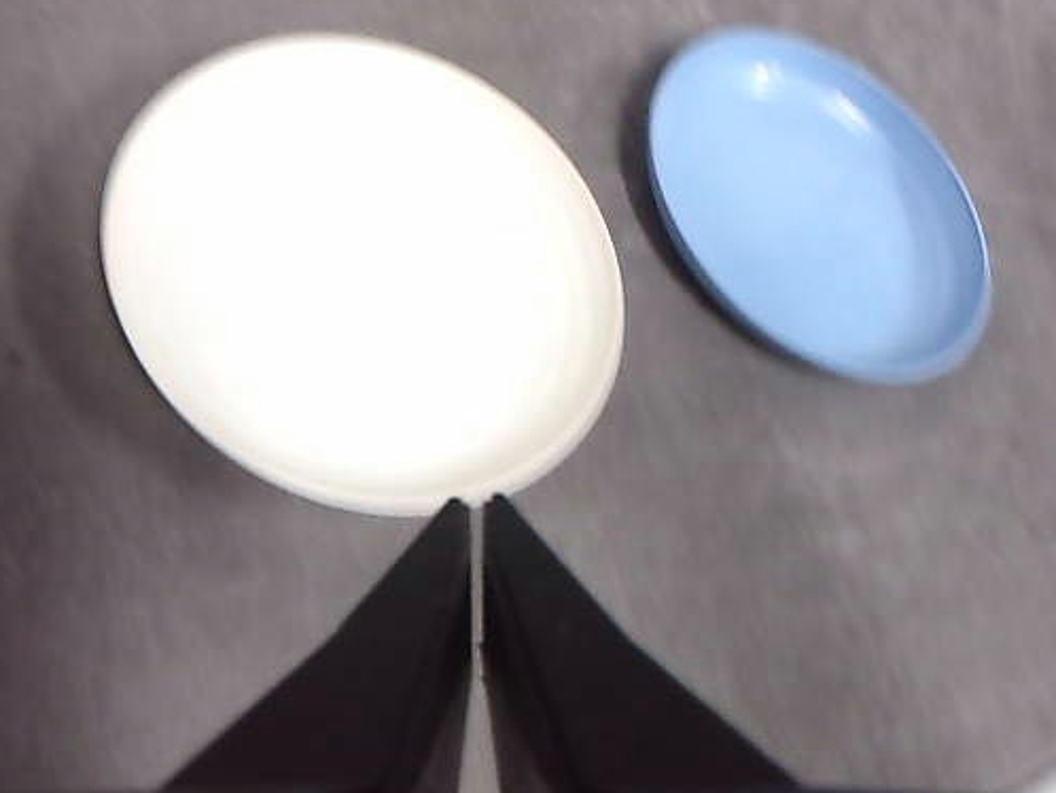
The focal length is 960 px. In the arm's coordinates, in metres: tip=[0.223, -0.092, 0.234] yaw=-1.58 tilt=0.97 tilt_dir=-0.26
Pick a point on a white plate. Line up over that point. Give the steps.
White plate: at (359, 268)
Going straight down, the gripper lands at: (241, 755)
Offset right in the image ≈ 0.022 m
Offset up in the image ≈ 0.177 m
Image right, in the arm's axes = (cos(yaw), sin(yaw)) = (cos(-1.58), sin(-1.58)) = (-0.009, -1.000)
Image up, in the arm's axes = (-sin(yaw), cos(yaw)) = (1.000, -0.009)
Move = offset right * image right + offset up * image up = 0.022 * (-0.009, -1.000) + 0.177 * (1.000, -0.009) = (0.177, -0.024) m
New position = tip + move = (0.223, -0.092) + (0.177, -0.024) = (0.400, -0.116) m
Length of the move = sqrt(0.177^2 + (-0.024)^2) = 0.179 m
Already lined up (within 0.02 m)? 0.179 >= 0.02, so no
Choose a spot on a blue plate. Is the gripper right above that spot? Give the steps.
Blue plate: at (819, 200)
Going straight down, the gripper lands at: (241, 755)
Offset right in the image ≈ 0.264 m
Offset up in the image ≈ 0.272 m
Image right, in the arm's axes = (cos(yaw), sin(yaw)) = (cos(-1.58), sin(-1.58)) = (-0.009, -1.000)
Image up, in the arm's axes = (-sin(yaw), cos(yaw)) = (1.000, -0.009)
Move = offset right * image right + offset up * image up = 0.264 * (-0.009, -1.000) + 0.272 * (1.000, -0.009) = (0.270, -0.266) m
New position = tip + move = (0.223, -0.092) + (0.270, -0.266) = (0.493, -0.358) m
Length of the move = sqrt(0.270^2 + (-0.266)^2) = 0.379 m
Lined up (within 0.02 m)? 0.379 >= 0.02, so no
